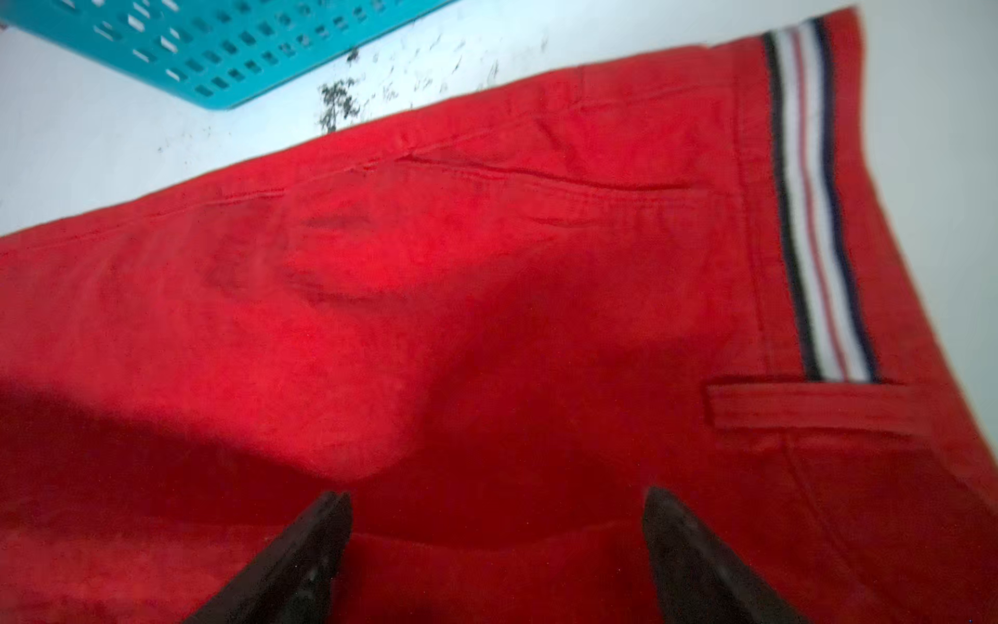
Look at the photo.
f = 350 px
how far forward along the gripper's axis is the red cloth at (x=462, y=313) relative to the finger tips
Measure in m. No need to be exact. 0.06 meters
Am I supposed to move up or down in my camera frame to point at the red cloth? up
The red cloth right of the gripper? no
